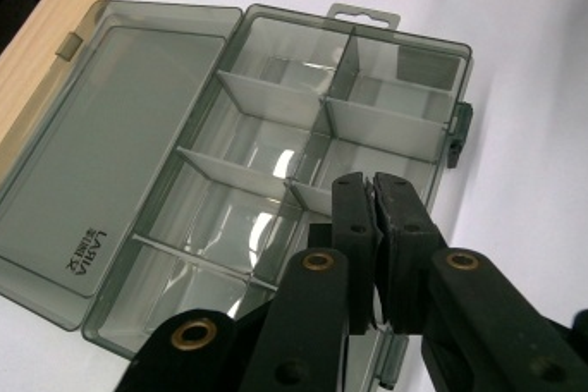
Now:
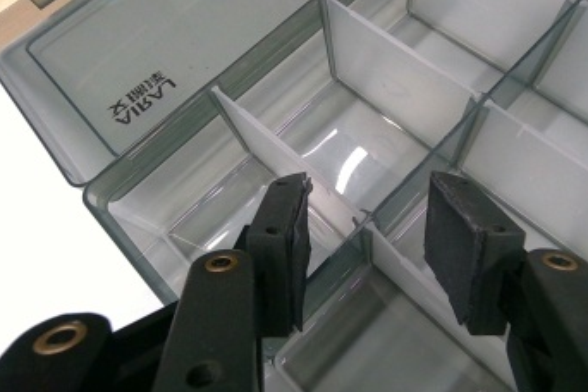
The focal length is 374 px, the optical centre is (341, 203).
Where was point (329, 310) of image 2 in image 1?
hidden
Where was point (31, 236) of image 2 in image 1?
[50, 376]
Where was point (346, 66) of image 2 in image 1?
[213, 175]
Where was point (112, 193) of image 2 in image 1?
[98, 323]
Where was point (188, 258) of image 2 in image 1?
hidden
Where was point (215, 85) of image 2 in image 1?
[133, 234]
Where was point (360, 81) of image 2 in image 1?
[226, 180]
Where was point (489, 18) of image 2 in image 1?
[287, 109]
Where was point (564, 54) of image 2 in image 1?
[336, 119]
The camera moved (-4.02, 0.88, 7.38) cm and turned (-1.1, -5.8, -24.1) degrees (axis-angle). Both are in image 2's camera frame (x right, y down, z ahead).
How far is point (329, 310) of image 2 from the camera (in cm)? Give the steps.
In image 1: hidden, so can't triangulate
Estimated depth ≈ 12.5 cm
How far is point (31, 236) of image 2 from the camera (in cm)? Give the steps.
In image 1: (50, 376)
Lens distortion: small
Without the rotation = (50, 376) rotated by (1.1, 5.8, 24.1) degrees = (68, 240)
Shift in x = 68 − 31 = 37 px
Pixels from centre = 68 − 341 = -273 px
Depth = (focal length × move right − pixels from centre × move ahead) ÷ shift = (374 × (-4.02) − (-273) × 7.38) ÷ 37 = (-1503.48 − (-2014.74)) ÷ 37 = 511.26 ÷ 37 = 13.8 cm
